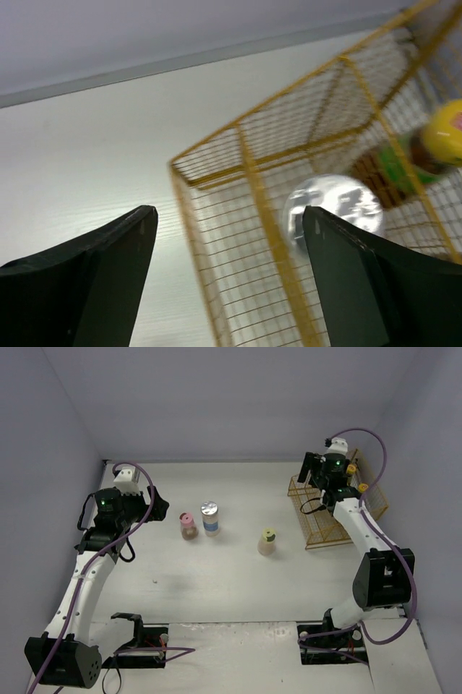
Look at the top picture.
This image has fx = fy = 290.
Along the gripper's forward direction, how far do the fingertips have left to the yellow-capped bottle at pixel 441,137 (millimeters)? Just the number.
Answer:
21
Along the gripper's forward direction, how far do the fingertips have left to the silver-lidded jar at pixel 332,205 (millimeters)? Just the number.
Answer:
14
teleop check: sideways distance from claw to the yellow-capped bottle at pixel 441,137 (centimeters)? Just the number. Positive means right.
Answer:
10.3
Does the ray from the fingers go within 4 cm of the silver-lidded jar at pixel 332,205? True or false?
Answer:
False.
